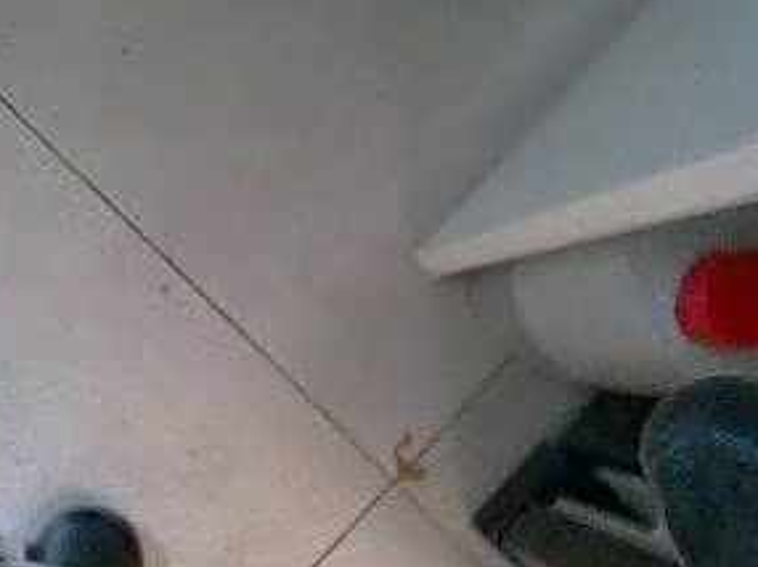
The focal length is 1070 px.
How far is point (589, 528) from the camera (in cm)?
53.9
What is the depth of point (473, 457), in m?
0.653
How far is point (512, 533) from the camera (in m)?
0.619
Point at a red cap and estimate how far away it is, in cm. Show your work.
Position in the image: (738, 298)
Opposite edges: (735, 250), (735, 348)
Apparent size = 348 - 250 = 98 px
Physical size: about 3.9 cm
Distance from the camera = focal length * physical size / apparent size = 1070 * 3.9 / 98 = 42.6 cm
